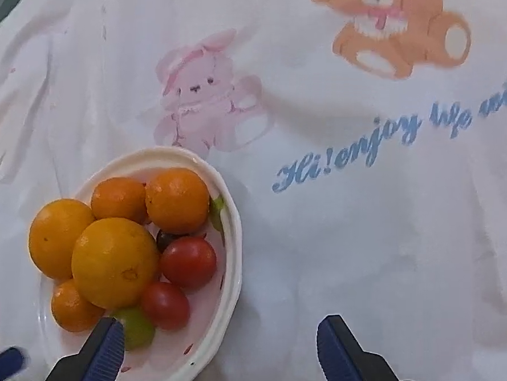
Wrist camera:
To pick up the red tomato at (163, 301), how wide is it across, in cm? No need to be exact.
About 3 cm.
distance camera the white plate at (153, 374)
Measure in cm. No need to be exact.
About 22 cm.
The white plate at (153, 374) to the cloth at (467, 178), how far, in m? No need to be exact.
About 0.22 m.
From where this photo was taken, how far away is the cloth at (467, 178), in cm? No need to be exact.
About 15 cm.
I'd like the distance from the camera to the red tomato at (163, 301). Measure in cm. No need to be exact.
About 21 cm.
